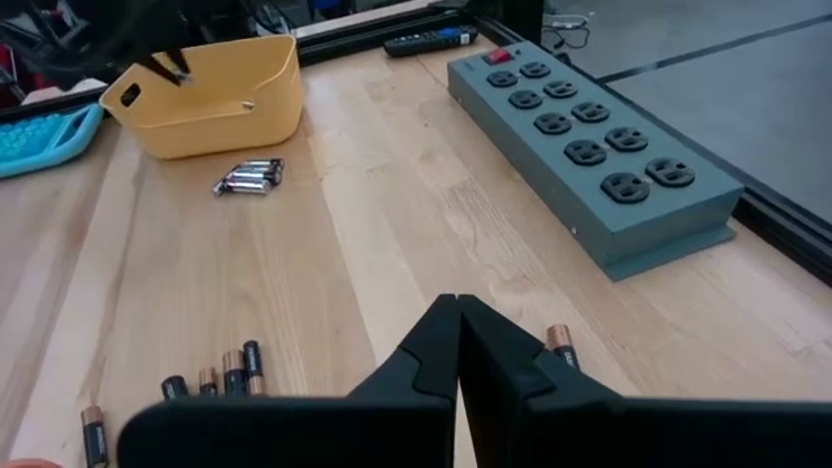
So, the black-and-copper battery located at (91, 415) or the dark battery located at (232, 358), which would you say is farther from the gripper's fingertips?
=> The black-and-copper battery.
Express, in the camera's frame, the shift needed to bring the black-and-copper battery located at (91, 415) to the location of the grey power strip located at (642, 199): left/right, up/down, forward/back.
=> Right 373 mm; up 143 mm; forward 24 mm.
